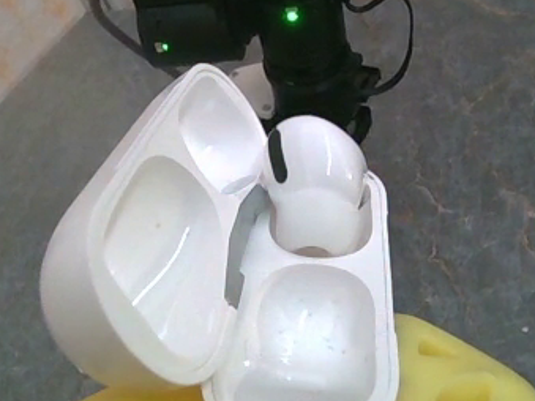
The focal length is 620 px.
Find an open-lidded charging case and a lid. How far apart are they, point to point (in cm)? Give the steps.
Open-lidded charging case: pixel (295, 367), depth ≈ 6.8 cm
Lid: pixel (175, 183), depth ≈ 7.6 cm
Offset in the image plane ≈ 2.4 cm
Depth offset = 7.6 - 6.8 = 0.8 cm
Total distance = sqrt(offset in the image plane^2 + depth offset^2) = sqrt(2.4^2 + 0.8^2) = 2.5 cm
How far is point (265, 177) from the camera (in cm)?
9.1
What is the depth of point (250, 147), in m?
0.101
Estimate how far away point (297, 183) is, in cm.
8.7
